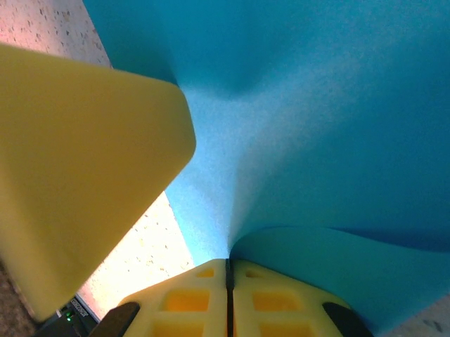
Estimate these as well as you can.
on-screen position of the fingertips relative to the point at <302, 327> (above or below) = above
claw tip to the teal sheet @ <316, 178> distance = 49 mm
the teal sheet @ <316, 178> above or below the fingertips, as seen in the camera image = above
